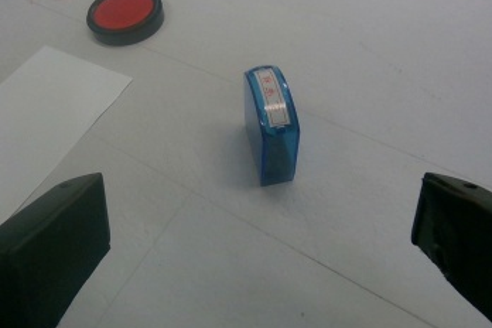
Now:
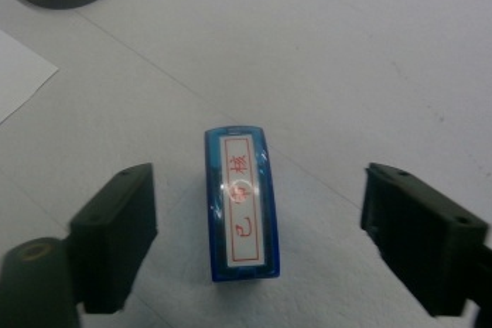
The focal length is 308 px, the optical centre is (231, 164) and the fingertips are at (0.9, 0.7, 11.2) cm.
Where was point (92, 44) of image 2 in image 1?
[152, 62]
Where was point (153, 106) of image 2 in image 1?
[200, 91]
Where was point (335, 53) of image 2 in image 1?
[318, 43]
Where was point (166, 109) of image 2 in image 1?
[208, 91]
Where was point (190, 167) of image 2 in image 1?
[232, 122]
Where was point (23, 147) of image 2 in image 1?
[118, 127]
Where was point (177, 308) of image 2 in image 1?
[238, 206]
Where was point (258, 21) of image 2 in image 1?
[261, 32]
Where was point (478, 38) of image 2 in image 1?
[419, 19]
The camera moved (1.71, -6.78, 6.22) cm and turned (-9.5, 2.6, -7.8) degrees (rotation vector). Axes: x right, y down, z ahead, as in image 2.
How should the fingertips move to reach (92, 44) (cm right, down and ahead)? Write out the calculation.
In image 1: (152, 62)
Lens distortion: small
Corrected for the turn = (152, 62) rotated by (9.5, -2.6, 7.8) degrees = (150, -12)
Disparity in x = 150 - 92 = 58 px
Pixels from centre = 150 - 231 = -81 px
Depth = (focal length * move right - pixels from centre * move ahead) / disparity = (308 * 1.71 - (-81) * 6.22) / 58 = (526.68 - (-503.82)) / 58 = 1030.5 / 58 = 17.8 cm
Right of the camera = (x - centre x) * depth / focal length = (92 - 231) * 17.8 / 308 = -8.0 cm
Down from the camera = (y - centre y) * depth / focal length = (44 - 164) * 17.8 / 308 = -6.9 cm
Offset = (right, down, depth) - fingertips = (-8.0, -6.9, 17.8) - (0.9, 0.7, 11.2) = (-8.9, -7.6, 6.6) cm
Would the fingertips close on that exact spot? no
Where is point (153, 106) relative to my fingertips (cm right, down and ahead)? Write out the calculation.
In image 1: (200, 91)
Lens distortion: small
Corrected for the turn = (200, 91) rotated by (9.5, -2.6, 7.8) degrees = (198, 29)
Disparity in y = 29 - 106 = -77 px
Pixels from centre = 29 - 164 = -135 px
Depth = (focal length * move down - pixels from centre * move ahead) / disparity = (308 * (-6.78) - (-135) * 6.22) / (-77) = (-2088.24 - (-839.7)) / (-77) = -1248.54 / (-77) = 16.2 cm
Right of the camera = (x - centre x) * depth / focal length = (153 - 231) * 16.2 / 308 = -4.1 cm
Down from the camera = (y - centre y) * depth / focal length = (106 - 164) * 16.2 / 308 = -3.1 cm
Offset = (right, down, depth) - fingertips = (-4.1, -3.1, 16.2) - (0.9, 0.7, 11.2) = (-5.0, -3.8, 5.0) cm
Would the fingertips close on that exact spot? no
